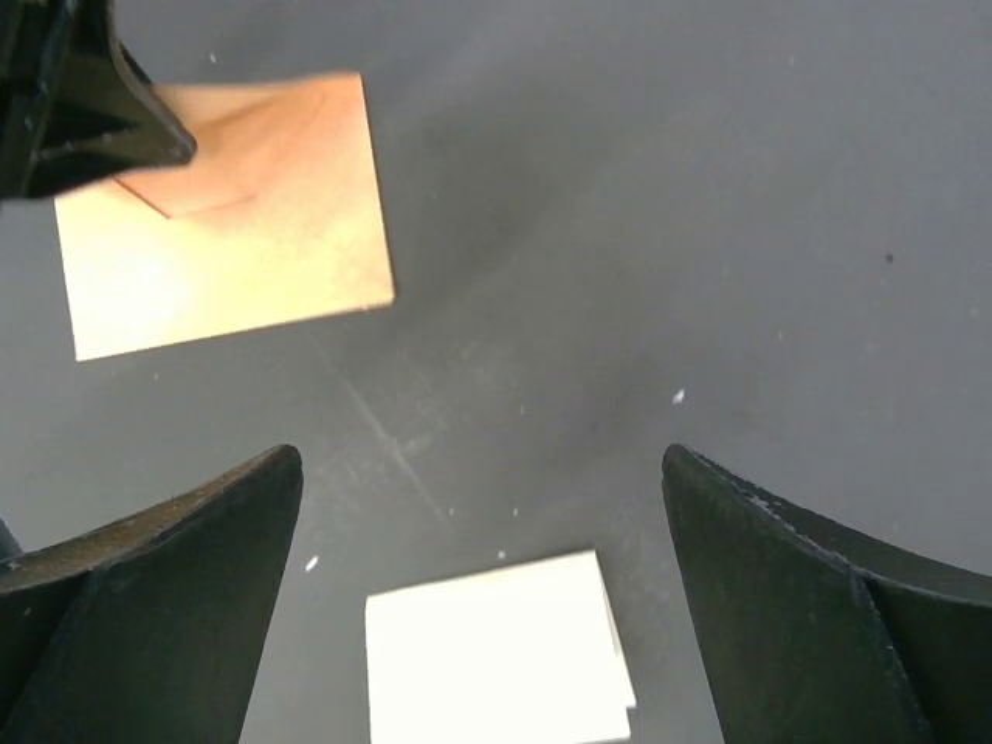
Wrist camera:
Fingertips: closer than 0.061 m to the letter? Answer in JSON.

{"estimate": false}

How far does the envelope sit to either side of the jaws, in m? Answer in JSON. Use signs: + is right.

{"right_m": -0.123}

